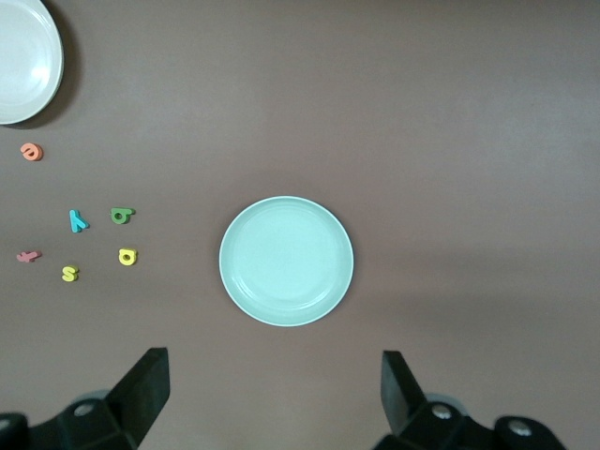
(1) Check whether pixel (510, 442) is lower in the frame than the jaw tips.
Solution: yes
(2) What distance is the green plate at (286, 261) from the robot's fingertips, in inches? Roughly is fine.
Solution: 15 in
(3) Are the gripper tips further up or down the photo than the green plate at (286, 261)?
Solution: down
